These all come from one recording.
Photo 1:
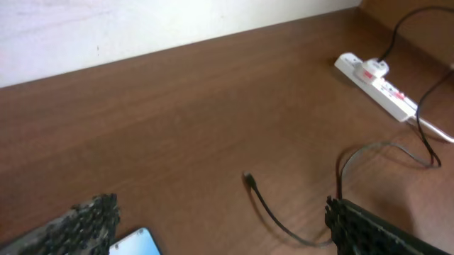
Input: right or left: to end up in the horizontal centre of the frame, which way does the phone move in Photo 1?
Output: right
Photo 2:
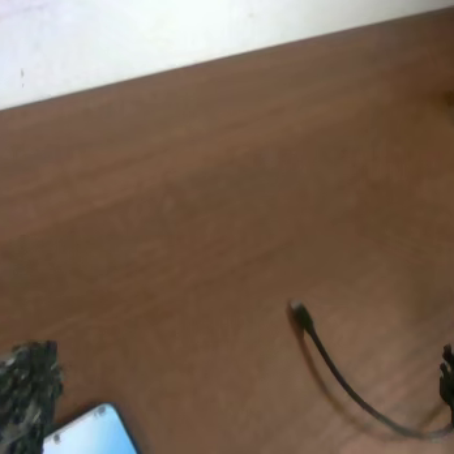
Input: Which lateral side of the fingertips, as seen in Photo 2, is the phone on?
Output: left
